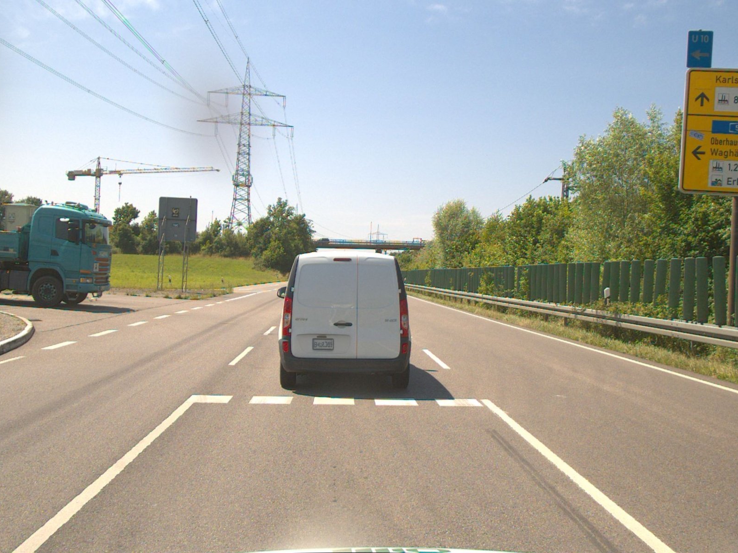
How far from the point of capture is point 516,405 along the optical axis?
29.4 feet

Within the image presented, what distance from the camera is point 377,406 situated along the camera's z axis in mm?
8608

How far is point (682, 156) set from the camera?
15.7 metres

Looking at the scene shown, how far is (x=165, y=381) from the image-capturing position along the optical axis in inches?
397

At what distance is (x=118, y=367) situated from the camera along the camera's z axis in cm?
1152

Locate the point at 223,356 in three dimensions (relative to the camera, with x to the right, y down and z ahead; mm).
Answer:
(-2573, 1359, 13119)

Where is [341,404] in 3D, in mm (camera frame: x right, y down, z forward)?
(-325, 1425, 8713)

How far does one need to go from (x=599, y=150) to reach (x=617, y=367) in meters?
14.2

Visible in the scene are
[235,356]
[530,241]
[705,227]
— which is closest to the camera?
[235,356]

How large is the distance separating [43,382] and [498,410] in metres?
6.14

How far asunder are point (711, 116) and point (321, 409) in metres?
11.6

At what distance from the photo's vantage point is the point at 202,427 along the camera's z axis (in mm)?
7230

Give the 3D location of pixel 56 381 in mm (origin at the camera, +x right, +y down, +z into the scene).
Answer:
(-4260, 1369, 10084)

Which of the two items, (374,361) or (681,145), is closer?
(374,361)

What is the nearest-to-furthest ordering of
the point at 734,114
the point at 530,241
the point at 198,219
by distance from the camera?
the point at 734,114, the point at 530,241, the point at 198,219

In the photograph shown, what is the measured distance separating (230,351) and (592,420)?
25.6 feet

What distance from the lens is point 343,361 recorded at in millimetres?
9284

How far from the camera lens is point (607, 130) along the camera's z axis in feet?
91.0

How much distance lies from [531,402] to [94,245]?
806 inches

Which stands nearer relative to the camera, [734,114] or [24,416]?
[24,416]

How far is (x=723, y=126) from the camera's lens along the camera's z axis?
15.8 meters

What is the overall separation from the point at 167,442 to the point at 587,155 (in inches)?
855

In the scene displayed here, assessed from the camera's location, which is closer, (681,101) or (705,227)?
(681,101)
